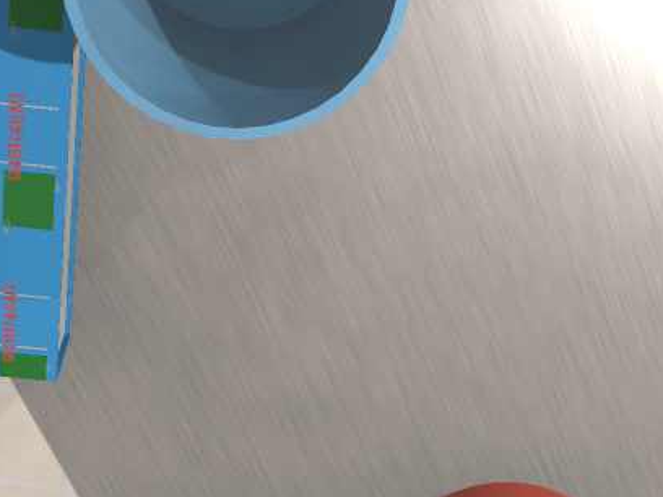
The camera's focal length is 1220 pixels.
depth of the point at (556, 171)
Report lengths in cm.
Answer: The point at (556, 171) sits about 42.3 centimeters away.
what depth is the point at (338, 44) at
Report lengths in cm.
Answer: Its depth is about 33.1 centimeters.
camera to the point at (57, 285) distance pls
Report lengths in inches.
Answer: The camera is 15.5 inches from the point at (57, 285).
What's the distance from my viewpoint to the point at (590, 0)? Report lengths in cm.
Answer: Somewhere near 40.0 centimeters.
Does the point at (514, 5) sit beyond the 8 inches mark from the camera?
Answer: Yes
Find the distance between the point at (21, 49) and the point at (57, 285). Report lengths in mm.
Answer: About 79 millimeters apart.
